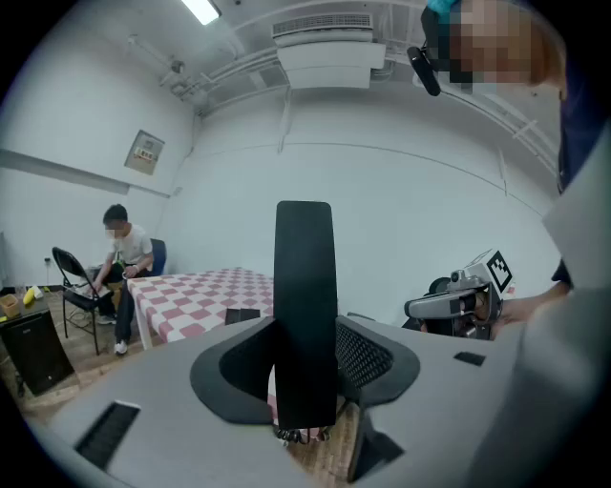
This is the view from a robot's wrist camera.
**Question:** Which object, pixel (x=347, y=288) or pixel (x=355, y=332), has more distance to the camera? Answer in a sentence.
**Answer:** I think pixel (x=347, y=288).

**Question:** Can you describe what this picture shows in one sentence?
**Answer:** A fisheye view past a grey and black gripper shows a seated person beside a table with a checkered cloth, while another person at the right has a hand near a device with a black-and-white marker.

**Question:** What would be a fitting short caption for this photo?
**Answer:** Gripper's fisheye view of a white room

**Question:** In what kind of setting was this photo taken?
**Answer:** An indoor room with white walls

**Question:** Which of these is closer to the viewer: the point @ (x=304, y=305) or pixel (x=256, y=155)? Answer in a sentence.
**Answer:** The point @ (x=304, y=305) is in front.

